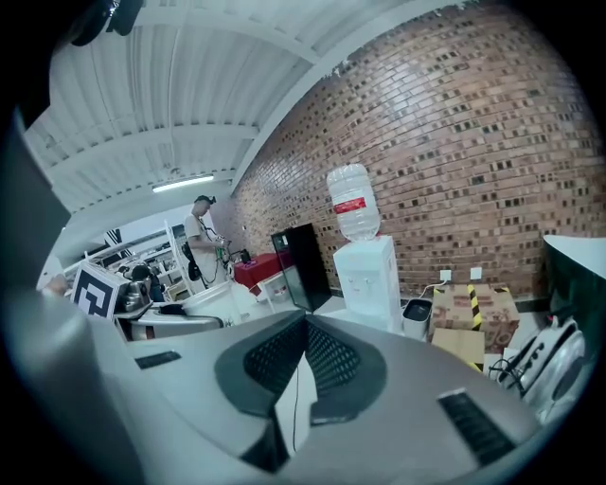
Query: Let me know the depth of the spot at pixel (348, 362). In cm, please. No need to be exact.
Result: 6 cm
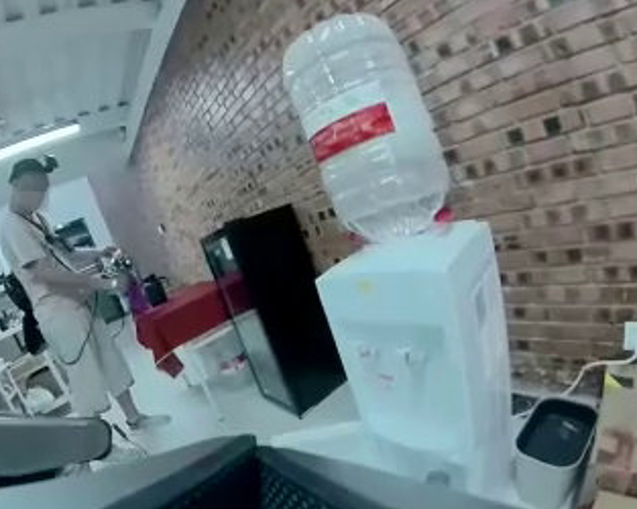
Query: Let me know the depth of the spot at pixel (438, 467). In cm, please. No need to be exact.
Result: 58 cm
